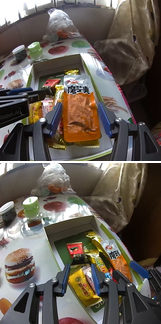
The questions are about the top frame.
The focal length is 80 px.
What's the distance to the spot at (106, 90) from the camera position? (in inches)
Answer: 7.4 in
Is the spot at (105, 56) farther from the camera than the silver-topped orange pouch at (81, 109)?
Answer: Yes
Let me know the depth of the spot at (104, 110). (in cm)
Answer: 9.4 cm
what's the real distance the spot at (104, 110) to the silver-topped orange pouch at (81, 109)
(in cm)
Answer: 3.9 cm
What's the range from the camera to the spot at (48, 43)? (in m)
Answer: 0.419 m
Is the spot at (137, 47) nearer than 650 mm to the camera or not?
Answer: Yes
